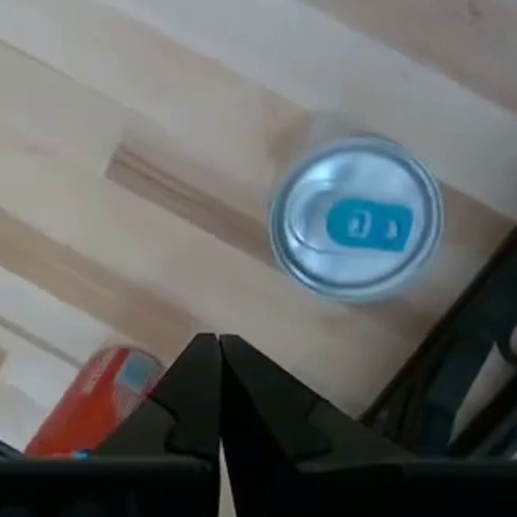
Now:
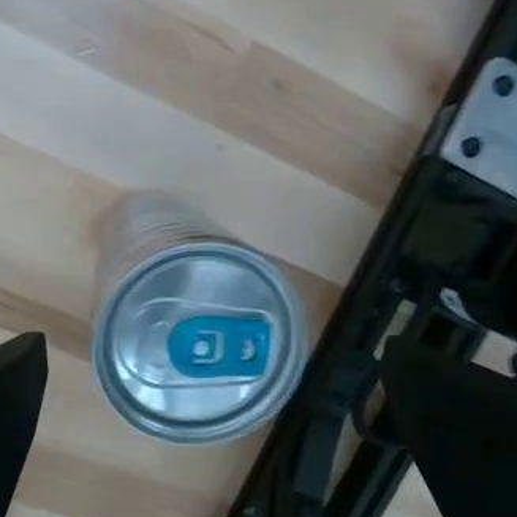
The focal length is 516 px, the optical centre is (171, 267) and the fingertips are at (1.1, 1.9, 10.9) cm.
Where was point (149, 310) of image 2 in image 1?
[316, 193]
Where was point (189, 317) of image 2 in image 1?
[346, 199]
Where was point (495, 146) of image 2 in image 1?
out of view
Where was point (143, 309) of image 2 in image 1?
[311, 191]
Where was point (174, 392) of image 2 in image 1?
[329, 257]
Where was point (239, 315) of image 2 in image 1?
[387, 201]
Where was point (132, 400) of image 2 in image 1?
[297, 263]
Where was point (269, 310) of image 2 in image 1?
[414, 201]
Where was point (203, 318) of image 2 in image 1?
[356, 200]
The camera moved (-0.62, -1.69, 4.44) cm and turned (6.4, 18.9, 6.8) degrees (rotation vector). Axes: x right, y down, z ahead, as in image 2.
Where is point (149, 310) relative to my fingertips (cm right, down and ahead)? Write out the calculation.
Match in image 1: (316, 193)
Lens distortion: small
With the camera's turn undone = (316, 193) rotated by (-6.4, -18.9, -6.8) degrees = (136, 247)
Parallax in y = 247 − 310 = -63 px
Pixels from centre = 247 − 267 = -20 px
Depth = (focal length × move down − pixels from centre × move ahead) ÷ parallax = (516 × (-1.69) − (-20) × 4.44) ÷ (-63) = (-872.04 − (-88.8)) ÷ (-63) = -783.24 ÷ (-63) = 12.4 cm
Right of the camera = (x − centre x) × depth ÷ focal length = (149 − 171) × 12.4 ÷ 516 = -0.5 cm
Down from the camera = (y − centre y) × depth ÷ focal length = (310 − 267) × 12.4 ÷ 516 = 1.0 cm
Offset = (right, down, depth) − fingertips = (-0.5, 1.0, 12.4) − (1.1, 1.9, 10.9) = (-1.6, -0.9, 1.5) cm
Between the fingers? no
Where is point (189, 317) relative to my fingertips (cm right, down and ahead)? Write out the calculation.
Match in image 1: (346, 199)
Lens distortion: small
With the camera's turn undone = (346, 199) rotated by (-6.4, -18.9, -6.8) degrees = (164, 250)
Parallax in y = 250 − 317 = -67 px
Pixels from centre = 250 − 267 = -17 px
Depth = (focal length × move down − pixels from centre × move ahead) ÷ parallax = (516 × (-1.69) − (-17) × 4.44) ÷ (-67) = (-872.04 − (-75.48)) ÷ (-67) = -796.56 ÷ (-67) = 11.9 cm
Right of the camera = (x − centre x) × depth ÷ focal length = (189 − 171) × 11.9 ÷ 516 = 0.4 cm
Down from the camera = (y − centre y) × depth ÷ focal length = (317 − 267) × 11.9 ÷ 516 = 1.2 cm
Offset = (right, down, depth) − fingertips = (0.4, 1.2, 11.9) − (1.1, 1.9, 10.9) = (-0.7, -0.7, 1.0) cm
Between the fingers? maybe
